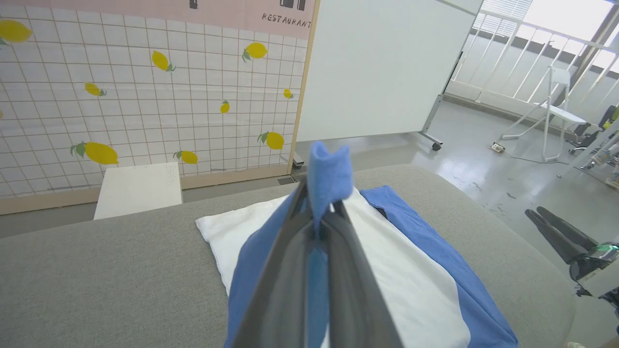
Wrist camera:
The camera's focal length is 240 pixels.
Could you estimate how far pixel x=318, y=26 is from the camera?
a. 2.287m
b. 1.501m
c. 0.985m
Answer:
c
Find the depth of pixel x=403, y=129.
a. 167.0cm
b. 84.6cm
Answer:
a
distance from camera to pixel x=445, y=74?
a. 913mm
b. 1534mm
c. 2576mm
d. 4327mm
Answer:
b
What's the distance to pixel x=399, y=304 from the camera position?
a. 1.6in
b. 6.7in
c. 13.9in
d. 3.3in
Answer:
c
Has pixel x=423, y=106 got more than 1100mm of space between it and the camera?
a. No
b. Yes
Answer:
b
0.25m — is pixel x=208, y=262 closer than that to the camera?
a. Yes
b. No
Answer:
b
